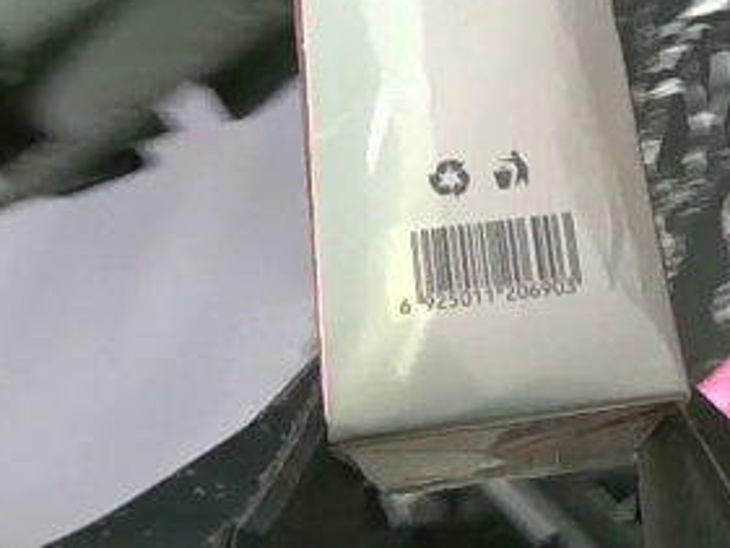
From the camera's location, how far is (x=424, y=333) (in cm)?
11.0

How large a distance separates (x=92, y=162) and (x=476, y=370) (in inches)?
6.59

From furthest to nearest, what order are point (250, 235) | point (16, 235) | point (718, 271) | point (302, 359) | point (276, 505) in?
point (302, 359) → point (250, 235) → point (16, 235) → point (718, 271) → point (276, 505)

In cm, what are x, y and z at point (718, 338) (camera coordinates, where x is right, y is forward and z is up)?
(18.4, 51.3, -3.4)

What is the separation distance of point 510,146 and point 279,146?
69.8 cm

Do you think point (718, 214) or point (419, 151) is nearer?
point (419, 151)

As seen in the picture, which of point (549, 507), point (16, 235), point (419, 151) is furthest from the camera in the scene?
point (16, 235)

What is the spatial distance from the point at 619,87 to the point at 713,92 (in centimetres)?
45.1

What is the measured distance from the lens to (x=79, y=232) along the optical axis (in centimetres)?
76.8

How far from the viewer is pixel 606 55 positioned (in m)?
0.118

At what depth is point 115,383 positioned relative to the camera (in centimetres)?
83.6

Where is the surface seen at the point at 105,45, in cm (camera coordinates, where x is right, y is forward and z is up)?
(-5.9, 24.2, 5.2)

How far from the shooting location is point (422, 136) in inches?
4.60

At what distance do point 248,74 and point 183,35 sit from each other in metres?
0.104

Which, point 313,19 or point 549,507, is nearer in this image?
point 313,19

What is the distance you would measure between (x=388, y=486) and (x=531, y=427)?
1.25 inches

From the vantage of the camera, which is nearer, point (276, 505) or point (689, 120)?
point (276, 505)

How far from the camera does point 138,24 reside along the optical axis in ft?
0.785

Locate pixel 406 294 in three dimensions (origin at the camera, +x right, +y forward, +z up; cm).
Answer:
(0.5, 11.1, -0.2)

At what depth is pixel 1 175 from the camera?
0.243 metres

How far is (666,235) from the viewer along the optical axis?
0.552 meters

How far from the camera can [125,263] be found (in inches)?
31.31

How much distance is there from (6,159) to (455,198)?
6.34 inches
